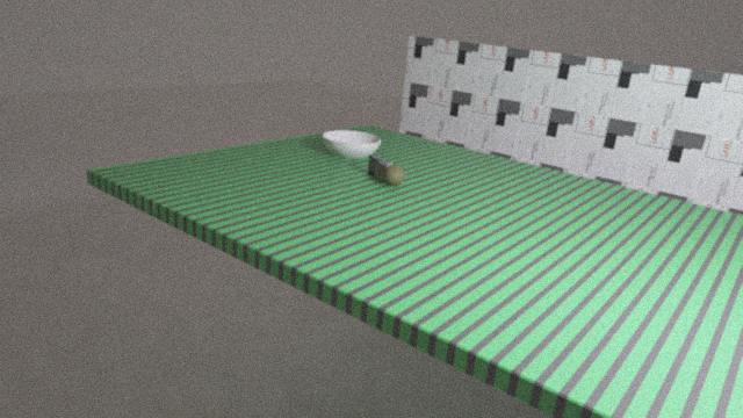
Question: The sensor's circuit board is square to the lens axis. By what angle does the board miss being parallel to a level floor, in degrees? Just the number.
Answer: 70

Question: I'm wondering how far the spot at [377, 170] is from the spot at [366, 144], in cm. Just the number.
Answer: 13.8

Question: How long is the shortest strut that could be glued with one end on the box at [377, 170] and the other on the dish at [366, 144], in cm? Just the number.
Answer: 9.5

